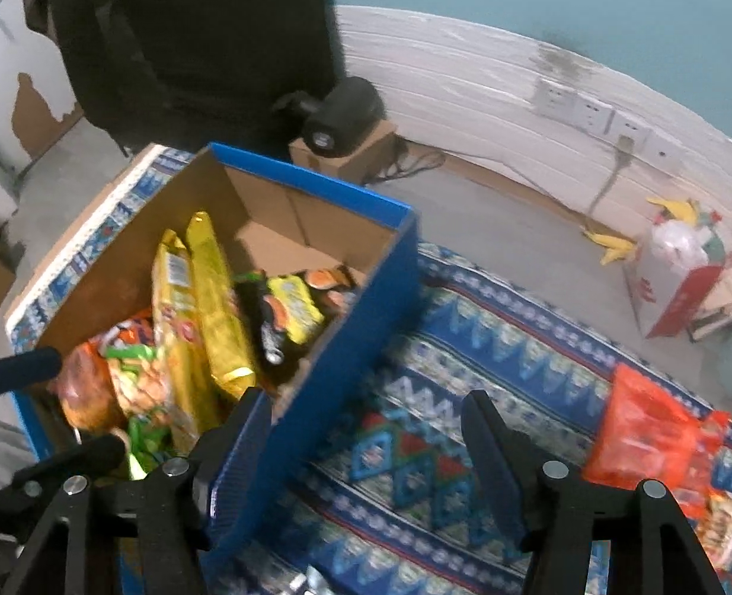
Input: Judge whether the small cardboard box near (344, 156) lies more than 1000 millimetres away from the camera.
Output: no
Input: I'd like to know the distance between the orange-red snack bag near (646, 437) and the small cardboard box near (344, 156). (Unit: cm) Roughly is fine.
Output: Approximately 80 centimetres.
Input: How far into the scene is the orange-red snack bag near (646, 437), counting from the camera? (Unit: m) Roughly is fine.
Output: 0.21 metres.
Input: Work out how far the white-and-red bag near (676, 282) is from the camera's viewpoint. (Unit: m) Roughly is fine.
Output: It's about 0.47 metres away.
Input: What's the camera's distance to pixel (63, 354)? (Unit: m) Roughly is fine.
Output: Looks like 0.24 metres.
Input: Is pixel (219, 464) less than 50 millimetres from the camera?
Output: no
